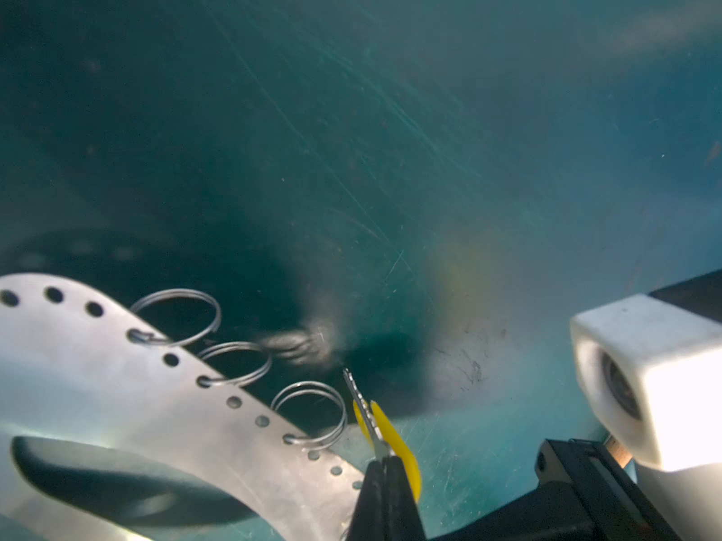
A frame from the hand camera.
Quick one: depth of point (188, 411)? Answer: Approximately 10.3cm.
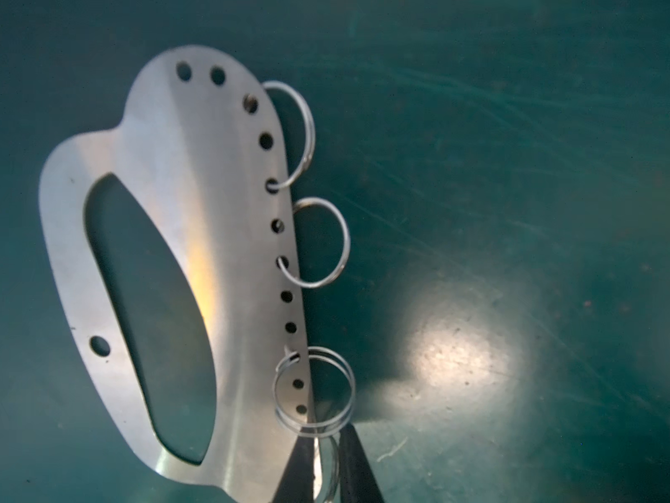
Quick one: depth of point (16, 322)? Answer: Approximately 9.9cm.
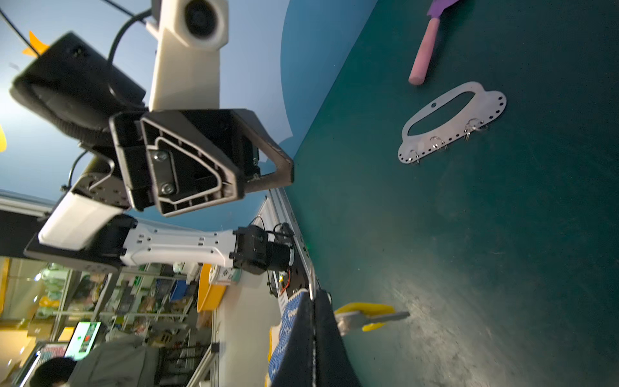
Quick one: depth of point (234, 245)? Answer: Approximately 44.4cm.
